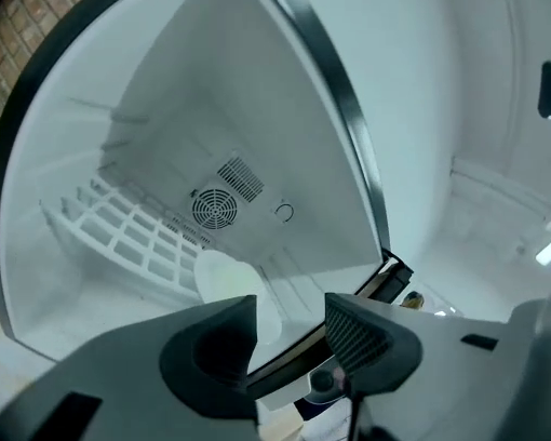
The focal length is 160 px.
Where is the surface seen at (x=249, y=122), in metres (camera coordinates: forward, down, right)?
(0.233, -0.152, -0.044)

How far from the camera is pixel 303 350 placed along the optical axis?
23.6 cm

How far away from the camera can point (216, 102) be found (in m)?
0.21

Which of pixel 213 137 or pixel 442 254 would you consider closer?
pixel 213 137

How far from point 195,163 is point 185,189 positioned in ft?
0.15

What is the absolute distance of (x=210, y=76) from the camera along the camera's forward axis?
17.9 centimetres

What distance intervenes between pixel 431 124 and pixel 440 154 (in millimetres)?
372

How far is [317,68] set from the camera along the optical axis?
6.8 centimetres

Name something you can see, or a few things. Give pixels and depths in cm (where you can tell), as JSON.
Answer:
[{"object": "round fan grille", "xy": [214, 206], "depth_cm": 28.8}, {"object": "rack", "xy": [132, 231]}, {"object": "plate", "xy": [224, 275]}]

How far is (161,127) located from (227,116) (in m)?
0.10

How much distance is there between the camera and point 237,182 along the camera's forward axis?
0.941ft

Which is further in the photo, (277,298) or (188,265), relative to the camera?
(277,298)

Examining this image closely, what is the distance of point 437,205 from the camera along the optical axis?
1205mm

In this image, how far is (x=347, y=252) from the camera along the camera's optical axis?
0.906 feet

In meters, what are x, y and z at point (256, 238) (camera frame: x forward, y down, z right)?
(0.364, 0.040, -0.042)

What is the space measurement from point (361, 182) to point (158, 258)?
0.692 ft

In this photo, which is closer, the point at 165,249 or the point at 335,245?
the point at 165,249

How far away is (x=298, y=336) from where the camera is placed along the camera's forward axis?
248 millimetres
